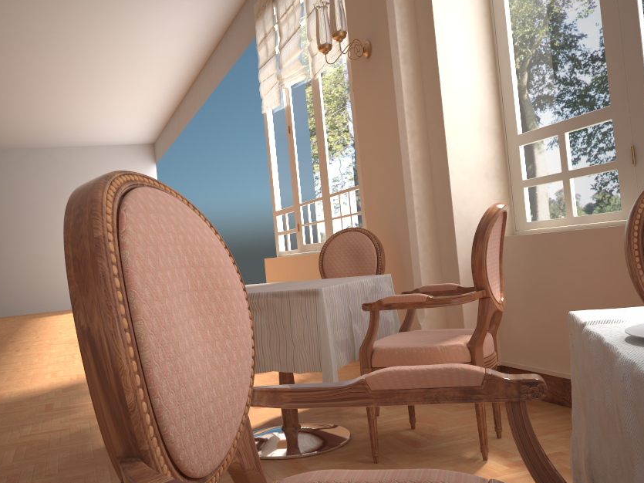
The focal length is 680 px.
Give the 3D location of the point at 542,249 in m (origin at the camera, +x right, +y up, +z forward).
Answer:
(1.03, -0.04, 3.22)

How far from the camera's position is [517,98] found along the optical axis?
11.6 feet

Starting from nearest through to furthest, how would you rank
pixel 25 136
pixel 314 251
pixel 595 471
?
pixel 595 471 < pixel 314 251 < pixel 25 136

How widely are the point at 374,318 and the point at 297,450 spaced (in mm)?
665

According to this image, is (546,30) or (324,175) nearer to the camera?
(546,30)

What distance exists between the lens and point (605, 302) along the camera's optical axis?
9.45ft

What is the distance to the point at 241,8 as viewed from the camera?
8646 mm

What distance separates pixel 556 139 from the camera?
3.31m

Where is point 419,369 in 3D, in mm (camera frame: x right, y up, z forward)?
(142, -186, 1002)

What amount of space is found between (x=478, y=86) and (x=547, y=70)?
1.34 feet

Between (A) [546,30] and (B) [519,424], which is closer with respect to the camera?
(B) [519,424]

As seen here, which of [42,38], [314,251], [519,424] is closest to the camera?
[519,424]

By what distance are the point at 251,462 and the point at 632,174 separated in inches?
96.1

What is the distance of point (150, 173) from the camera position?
17.3 metres

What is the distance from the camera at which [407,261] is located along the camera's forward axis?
3732mm

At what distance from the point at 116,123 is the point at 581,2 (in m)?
12.9

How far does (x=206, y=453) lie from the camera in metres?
0.80

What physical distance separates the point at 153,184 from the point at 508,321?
291cm

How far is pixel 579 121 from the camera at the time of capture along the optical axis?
10.3ft

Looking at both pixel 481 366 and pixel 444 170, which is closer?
pixel 481 366

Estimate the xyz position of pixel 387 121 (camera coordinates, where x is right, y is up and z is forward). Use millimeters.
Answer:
(364, 667, 3814)

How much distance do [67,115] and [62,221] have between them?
12.9 feet

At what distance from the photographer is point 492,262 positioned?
8.66 ft
